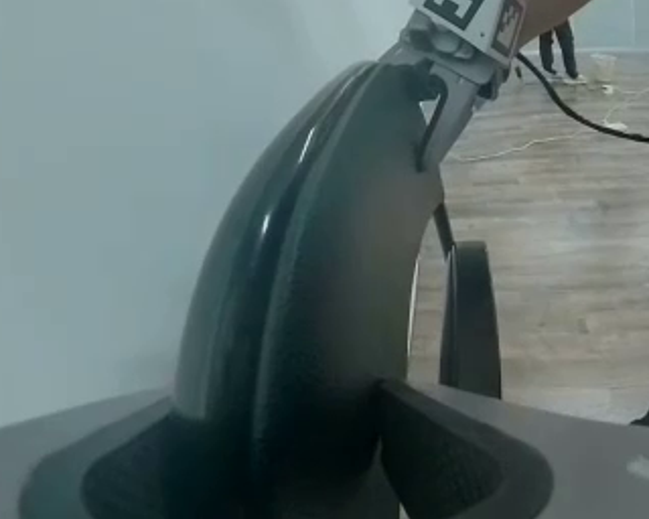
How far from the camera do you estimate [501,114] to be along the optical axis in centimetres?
228.4

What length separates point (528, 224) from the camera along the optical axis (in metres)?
1.337

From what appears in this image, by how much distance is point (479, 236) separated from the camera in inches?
54.24

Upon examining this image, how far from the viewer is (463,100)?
0.866 feet

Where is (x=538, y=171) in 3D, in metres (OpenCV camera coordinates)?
(1.270, -0.496, 1.596)

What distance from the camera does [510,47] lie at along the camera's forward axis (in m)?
0.228

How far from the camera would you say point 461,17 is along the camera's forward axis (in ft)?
0.679

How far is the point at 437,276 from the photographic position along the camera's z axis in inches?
50.53

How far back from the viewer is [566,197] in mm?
1374

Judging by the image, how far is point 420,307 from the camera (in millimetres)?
1198

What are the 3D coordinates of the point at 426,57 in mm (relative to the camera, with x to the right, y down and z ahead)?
(104, -194, 259)

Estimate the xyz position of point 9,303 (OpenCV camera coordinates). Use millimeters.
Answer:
(-165, 27, 114)
